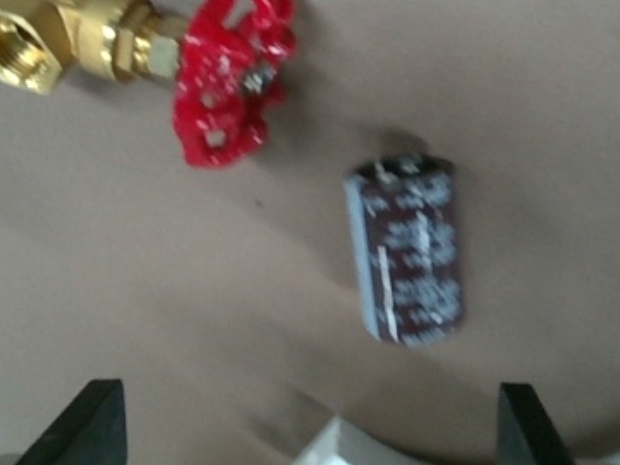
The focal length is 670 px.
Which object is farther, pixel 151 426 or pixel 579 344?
pixel 151 426

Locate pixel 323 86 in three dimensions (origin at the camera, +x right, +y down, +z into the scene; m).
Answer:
(0.004, -0.042, 0.189)

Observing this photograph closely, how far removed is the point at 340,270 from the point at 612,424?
10.2cm

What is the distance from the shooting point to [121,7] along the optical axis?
0.533 feet

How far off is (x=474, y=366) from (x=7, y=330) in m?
0.16

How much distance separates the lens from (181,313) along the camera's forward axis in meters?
0.22

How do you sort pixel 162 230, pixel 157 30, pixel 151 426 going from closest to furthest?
pixel 157 30, pixel 162 230, pixel 151 426

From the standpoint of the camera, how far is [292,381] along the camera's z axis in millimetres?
226

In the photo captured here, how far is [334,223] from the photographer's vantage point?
8.04 inches

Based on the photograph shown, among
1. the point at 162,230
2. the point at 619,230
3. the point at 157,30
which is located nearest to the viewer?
the point at 157,30

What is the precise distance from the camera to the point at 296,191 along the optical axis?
202 millimetres

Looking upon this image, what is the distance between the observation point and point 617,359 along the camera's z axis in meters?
0.21

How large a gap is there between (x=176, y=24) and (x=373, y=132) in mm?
63

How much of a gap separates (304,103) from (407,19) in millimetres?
38

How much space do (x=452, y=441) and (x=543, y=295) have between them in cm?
6.0

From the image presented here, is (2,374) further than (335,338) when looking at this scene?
Yes

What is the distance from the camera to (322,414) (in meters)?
0.23

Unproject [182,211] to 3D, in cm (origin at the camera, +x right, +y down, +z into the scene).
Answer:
(-3.9, -0.7, 21.0)

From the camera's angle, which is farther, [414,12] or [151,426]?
[151,426]

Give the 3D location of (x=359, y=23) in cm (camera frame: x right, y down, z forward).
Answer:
(1.4, -5.8, 18.1)

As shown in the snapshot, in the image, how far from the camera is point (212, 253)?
0.21 meters

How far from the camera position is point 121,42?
6.42 inches

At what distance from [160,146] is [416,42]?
0.08 m
